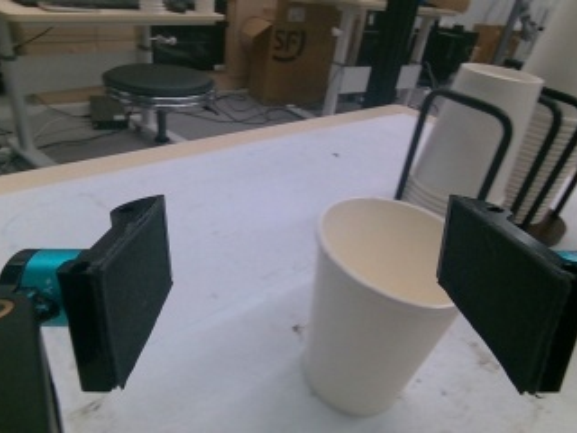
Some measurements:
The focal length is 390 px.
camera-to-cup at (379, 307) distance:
14.8cm
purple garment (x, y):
not in view
